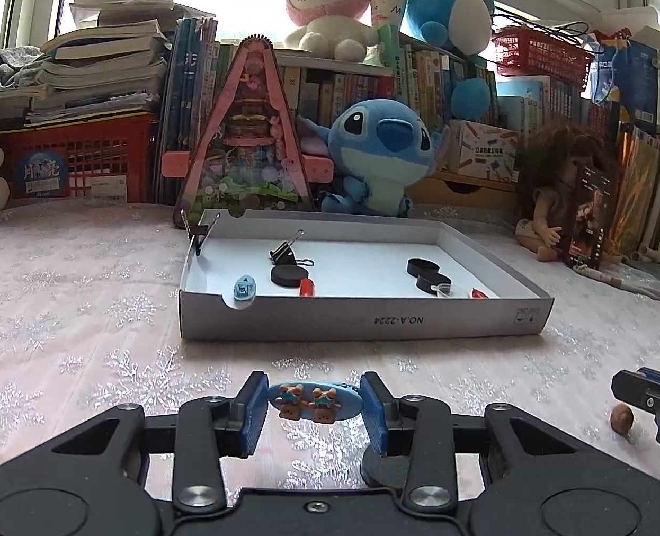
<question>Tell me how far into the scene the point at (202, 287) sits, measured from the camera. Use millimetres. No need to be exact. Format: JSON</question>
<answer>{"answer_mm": 305}</answer>
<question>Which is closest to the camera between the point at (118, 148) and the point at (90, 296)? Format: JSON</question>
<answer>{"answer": "point at (90, 296)"}</answer>
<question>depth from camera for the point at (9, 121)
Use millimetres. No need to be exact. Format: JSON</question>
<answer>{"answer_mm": 422}</answer>
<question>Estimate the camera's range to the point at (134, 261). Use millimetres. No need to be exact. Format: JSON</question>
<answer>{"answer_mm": 343}</answer>
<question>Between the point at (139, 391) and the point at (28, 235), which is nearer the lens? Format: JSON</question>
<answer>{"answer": "point at (139, 391)"}</answer>
